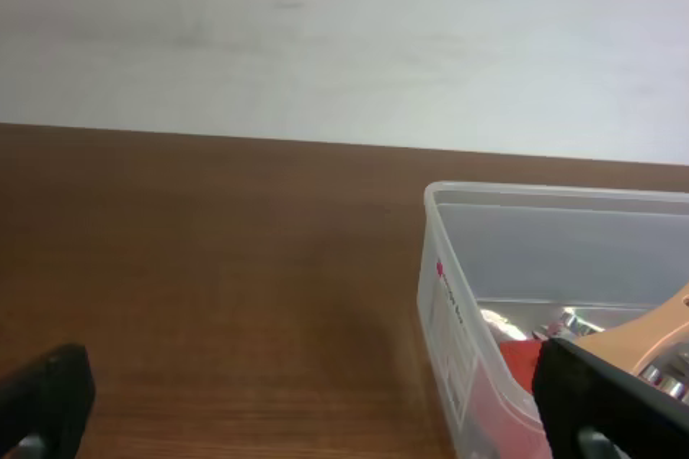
Forward distance along the gripper's axis, fingertips to the container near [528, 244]?

223 mm.

left or right of the jaws: the container

Right.

